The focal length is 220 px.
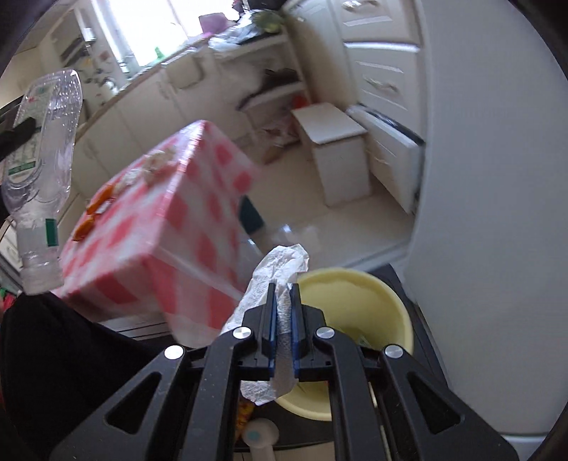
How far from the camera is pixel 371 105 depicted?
51.9 cm

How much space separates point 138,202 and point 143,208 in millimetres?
49

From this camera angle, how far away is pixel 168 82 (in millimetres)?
877

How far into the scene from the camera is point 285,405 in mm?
210

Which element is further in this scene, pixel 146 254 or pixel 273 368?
pixel 146 254

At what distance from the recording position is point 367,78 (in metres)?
0.448

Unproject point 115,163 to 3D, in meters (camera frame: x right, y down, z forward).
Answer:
(-1.183, -0.522, 1.129)

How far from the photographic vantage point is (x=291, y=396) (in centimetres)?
23.7

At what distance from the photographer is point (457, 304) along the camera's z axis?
0.721ft

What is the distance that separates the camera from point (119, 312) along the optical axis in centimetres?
23.3

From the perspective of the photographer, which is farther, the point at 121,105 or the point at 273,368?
the point at 121,105

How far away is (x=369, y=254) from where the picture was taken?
0.591 metres

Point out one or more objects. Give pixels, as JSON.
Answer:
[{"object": "paper towel", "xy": [280, 279]}]

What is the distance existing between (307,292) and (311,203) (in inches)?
20.06

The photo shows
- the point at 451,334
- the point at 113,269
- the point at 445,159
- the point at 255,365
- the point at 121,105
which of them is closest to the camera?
the point at 255,365

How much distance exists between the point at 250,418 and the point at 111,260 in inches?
17.86

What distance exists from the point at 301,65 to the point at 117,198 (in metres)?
1.020

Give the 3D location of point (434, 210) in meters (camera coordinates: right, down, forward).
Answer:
(0.192, -0.035, 0.230)
